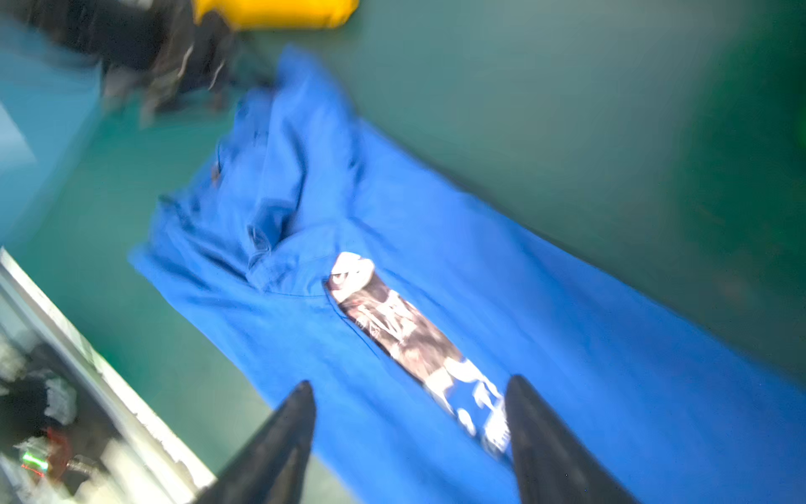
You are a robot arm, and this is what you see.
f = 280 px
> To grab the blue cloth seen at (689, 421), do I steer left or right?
right
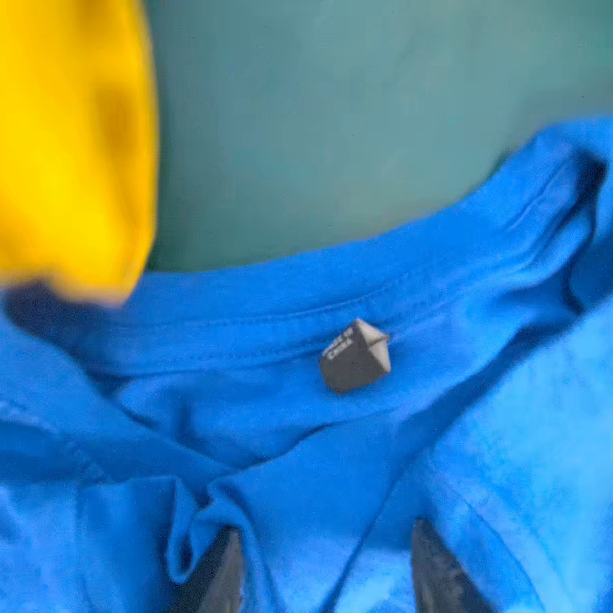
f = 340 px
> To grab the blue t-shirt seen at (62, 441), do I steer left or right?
left
